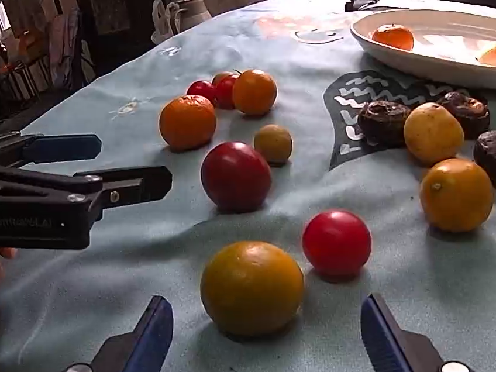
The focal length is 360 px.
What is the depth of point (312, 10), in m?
0.59
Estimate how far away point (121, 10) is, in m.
1.46
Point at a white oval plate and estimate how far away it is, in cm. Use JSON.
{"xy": [450, 40], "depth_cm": 37.9}
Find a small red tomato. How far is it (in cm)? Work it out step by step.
Pixel: (337, 238)
Edge pixels: (302, 244), (371, 244)
Size in pixels = 371 − 302 = 69 px
Actual size ≈ 3.0 cm
Depth = focal length × actual size ÷ size in pixels = 360 × 3.0 ÷ 69 = 15.7 cm
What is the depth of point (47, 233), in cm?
11.2
